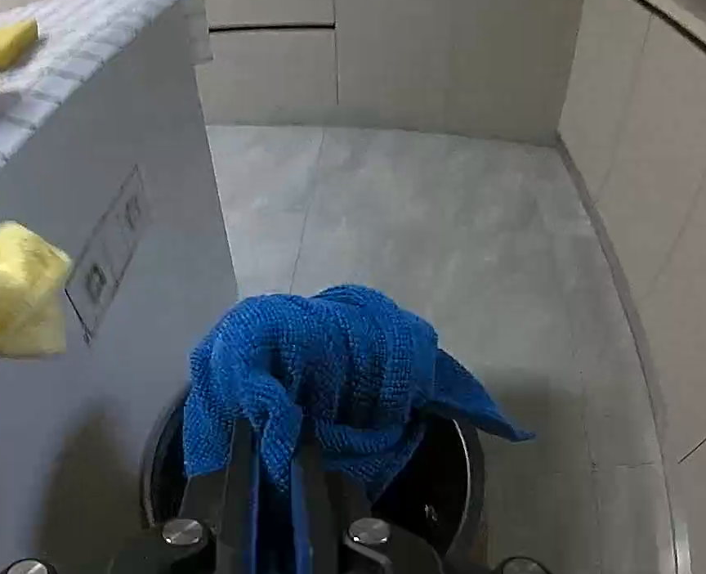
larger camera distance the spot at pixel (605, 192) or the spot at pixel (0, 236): the spot at pixel (605, 192)
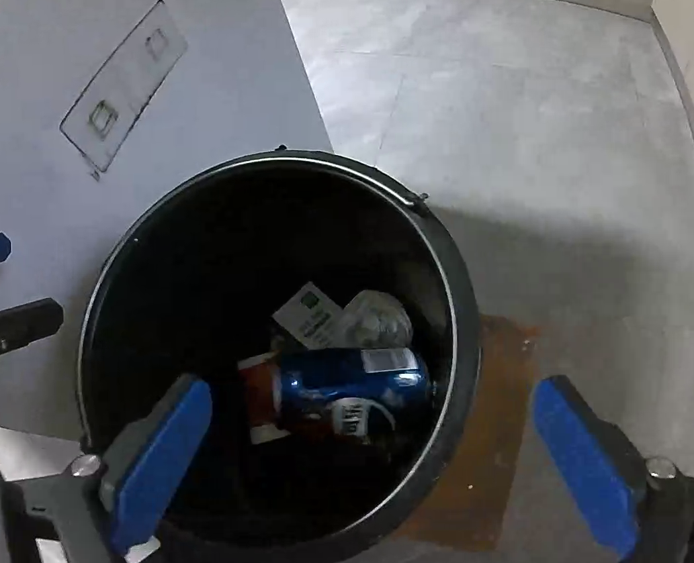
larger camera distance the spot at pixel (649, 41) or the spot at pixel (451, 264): the spot at pixel (649, 41)
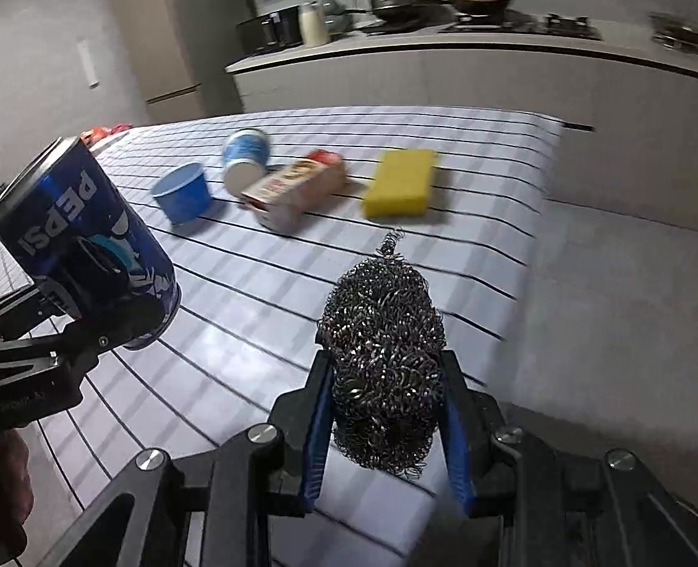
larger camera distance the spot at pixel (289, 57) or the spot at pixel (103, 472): the spot at pixel (289, 57)
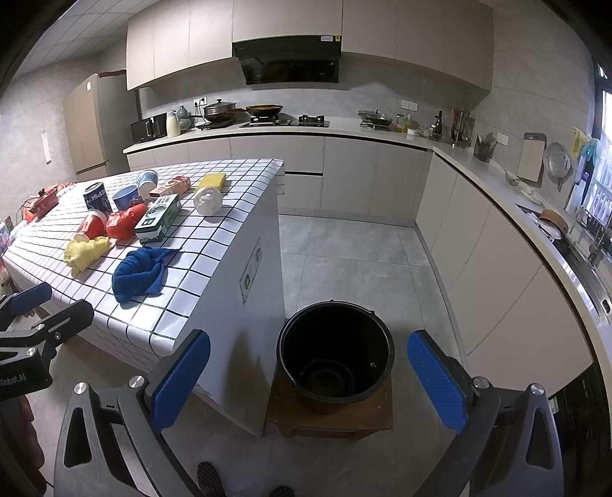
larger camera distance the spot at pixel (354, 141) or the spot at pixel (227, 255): the spot at pixel (354, 141)
